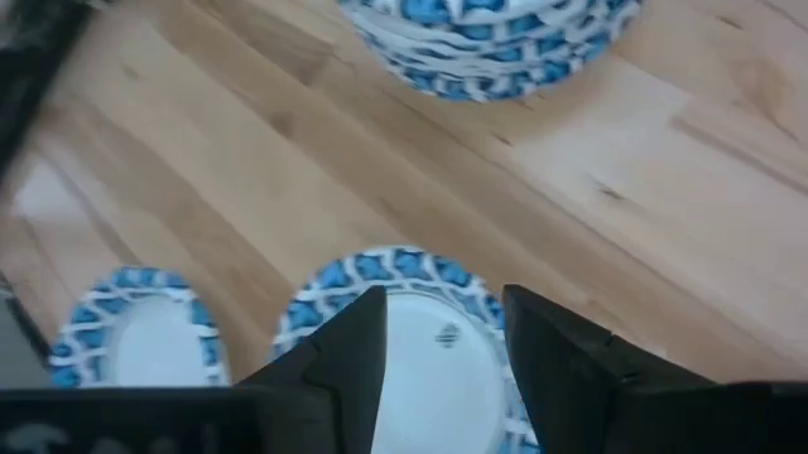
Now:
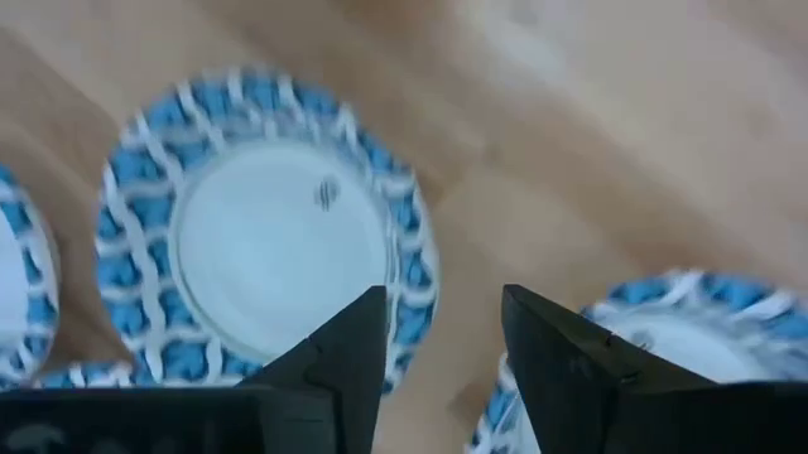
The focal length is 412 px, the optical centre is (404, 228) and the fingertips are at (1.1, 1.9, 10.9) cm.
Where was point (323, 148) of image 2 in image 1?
[449, 299]
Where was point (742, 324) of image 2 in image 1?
out of view
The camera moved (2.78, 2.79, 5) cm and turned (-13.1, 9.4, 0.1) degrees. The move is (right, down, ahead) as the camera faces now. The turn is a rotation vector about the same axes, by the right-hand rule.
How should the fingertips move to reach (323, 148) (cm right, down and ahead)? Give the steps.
In image 1: (449, 299)
Lens distortion: small
Corrected for the turn = (449, 299) rotated by (13.1, -9.4, -0.1) degrees = (381, 204)
Shift in x = 381 − 323 = 58 px
Pixels from centre = 381 − 404 = -23 px
Depth = (focal length × move right − pixels from centre × move ahead) / shift = (412 × 2.78 − (-23) × 5) / 58 = (1145.36 − (-115)) / 58 = 1260.36 / 58 = 21.7 cm
Right of the camera = (x − centre x) × depth / focal length = (323 − 404) × 21.7 / 412 = -4.3 cm
Down from the camera = (y − centre y) × depth / focal length = (148 − 228) × 21.7 / 412 = -4.2 cm
From the fingertips = (right, down, depth) − fingertips = (-4.3, -4.2, 21.7) − (1.1, 1.9, 10.9) = (-5.4, -6.1, 10.8) cm
Between the fingers? no
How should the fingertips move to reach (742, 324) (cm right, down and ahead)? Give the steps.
In image 1: out of view, so can't triangulate
Depth by eye ≈ 17.9 cm
Right of the camera ≈ 14.9 cm
Down from the camera ≈ 4.2 cm
From the fingertips = (right, down, depth) − fingertips = (14.9, 4.2, 17.9) − (1.1, 1.9, 10.9) = (13.8, 2.3, 7.0) cm
Between the fingers? no
